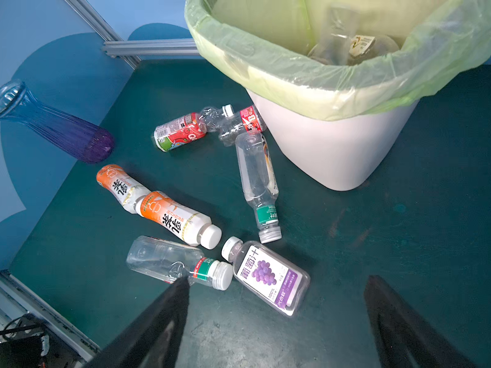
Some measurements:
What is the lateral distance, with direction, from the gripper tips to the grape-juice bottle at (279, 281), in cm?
right: 1.2
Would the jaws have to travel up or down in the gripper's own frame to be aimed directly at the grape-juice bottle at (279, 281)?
down
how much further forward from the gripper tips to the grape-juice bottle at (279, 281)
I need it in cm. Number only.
15.6
